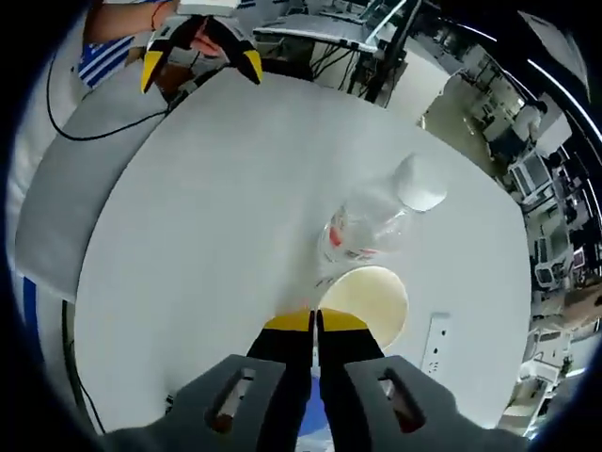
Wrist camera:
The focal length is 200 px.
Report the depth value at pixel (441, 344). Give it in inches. 8.8 inches.
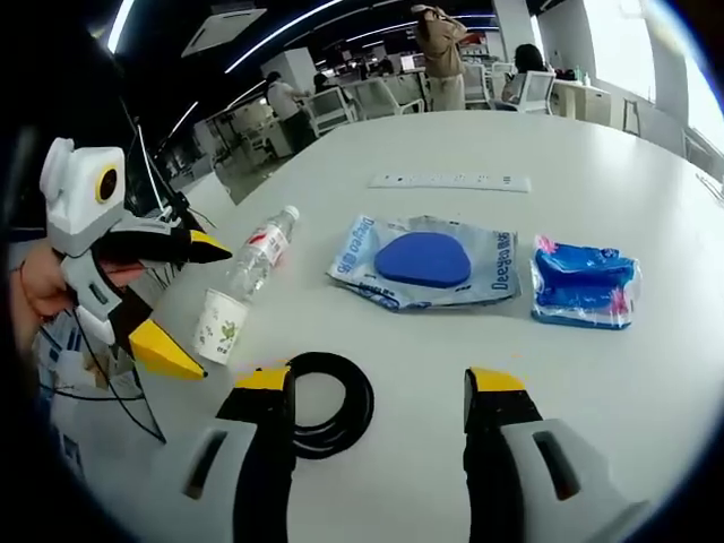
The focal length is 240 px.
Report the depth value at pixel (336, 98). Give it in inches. 88.5 inches.
